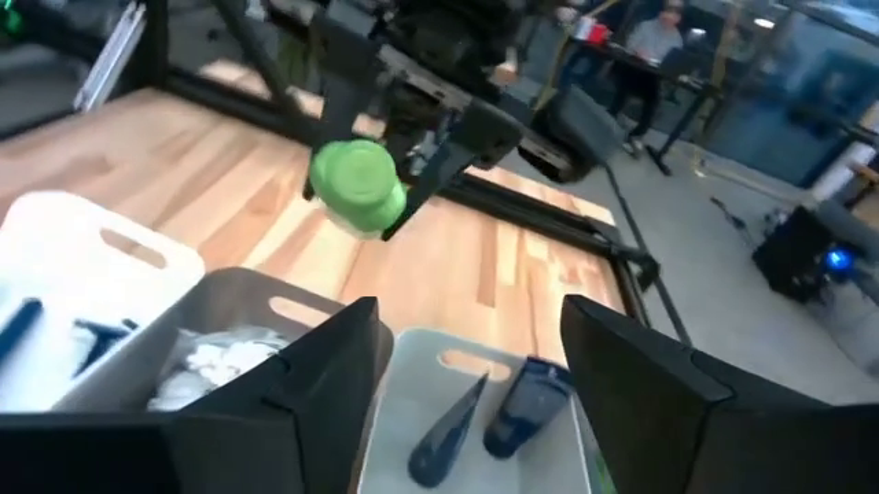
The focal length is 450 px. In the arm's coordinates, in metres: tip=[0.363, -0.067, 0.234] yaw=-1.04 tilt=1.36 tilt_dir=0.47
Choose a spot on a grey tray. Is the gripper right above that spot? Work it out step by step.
Grey tray: at (247, 295)
Spot straight below the gripper: below the picture
Offset right in the picture ~ -0.102 m
Offset up in the picture ~ 0.168 m
Picture right, in the arm's axes = (cos(yaw), sin(yaw)) = (cos(-1.04), sin(-1.04)) = (0.506, -0.862)
Picture up, in the arm's axes = (-sin(yaw), cos(yaw)) = (0.862, 0.506)
Move = offset right * picture right + offset up * picture up = -0.102 * (0.506, -0.862) + 0.168 * (0.862, 0.506) = (0.093, 0.173) m
Goal = tip + move = (0.363, -0.067) + (0.093, 0.173) = (0.456, 0.106) m
Distance to move = sqrt(0.093**2 + 0.173**2) = 0.196 m
Lined up (within 0.02 m)? 0.196 >= 0.02, so no
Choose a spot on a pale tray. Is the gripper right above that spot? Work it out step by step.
Pale tray: at (460, 360)
Spot straight below the gripper: below the picture
Offset right in the picture ~ 0.062 m
Offset up in the picture ~ 0.161 m
Picture right, in the arm's axes = (cos(yaw), sin(yaw)) = (cos(-1.04), sin(-1.04)) = (0.506, -0.862)
Picture up, in the arm's axes = (-sin(yaw), cos(yaw)) = (0.862, 0.506)
Move = offset right * picture right + offset up * picture up = 0.062 * (0.506, -0.862) + 0.161 * (0.862, 0.506) = (0.170, 0.028) m
Goal = tip + move = (0.363, -0.067) + (0.170, 0.028) = (0.533, -0.039) m
Distance to move = sqrt(0.170**2 + 0.028**2) = 0.172 m
Lined up (within 0.02 m)? 0.172 >= 0.02, so no
